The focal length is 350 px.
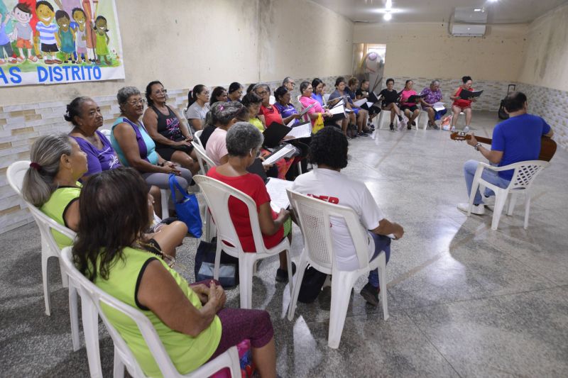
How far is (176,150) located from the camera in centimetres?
352

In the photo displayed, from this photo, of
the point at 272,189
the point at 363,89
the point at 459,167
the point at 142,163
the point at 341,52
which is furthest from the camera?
the point at 341,52

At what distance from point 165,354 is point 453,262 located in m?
2.22

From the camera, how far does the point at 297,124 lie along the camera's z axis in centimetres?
448

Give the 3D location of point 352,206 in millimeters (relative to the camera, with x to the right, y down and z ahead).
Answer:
(319, 83, 1631)

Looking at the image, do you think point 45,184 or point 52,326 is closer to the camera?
point 45,184

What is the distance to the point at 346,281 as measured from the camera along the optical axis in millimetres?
1710

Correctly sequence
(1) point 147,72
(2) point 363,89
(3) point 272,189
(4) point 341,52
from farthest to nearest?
(4) point 341,52
(2) point 363,89
(1) point 147,72
(3) point 272,189

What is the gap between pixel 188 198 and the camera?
8.84 ft

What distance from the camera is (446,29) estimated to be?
38.3 feet

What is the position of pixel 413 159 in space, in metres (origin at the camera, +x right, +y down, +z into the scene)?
(2.02, -0.45, 5.45)

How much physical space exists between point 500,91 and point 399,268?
39.0 ft

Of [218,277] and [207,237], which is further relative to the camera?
[207,237]

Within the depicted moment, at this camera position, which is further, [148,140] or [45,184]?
[148,140]

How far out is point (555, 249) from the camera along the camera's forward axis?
9.12 ft

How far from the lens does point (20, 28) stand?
2.68m

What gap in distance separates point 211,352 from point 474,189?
119 inches

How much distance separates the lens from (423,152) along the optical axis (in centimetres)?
598

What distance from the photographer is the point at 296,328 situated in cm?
186

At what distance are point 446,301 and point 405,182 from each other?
2416 mm

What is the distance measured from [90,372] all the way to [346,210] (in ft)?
4.10

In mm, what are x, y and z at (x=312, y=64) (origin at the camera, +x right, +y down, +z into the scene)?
(714, -3104, 8688)

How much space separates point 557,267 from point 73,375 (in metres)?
3.08
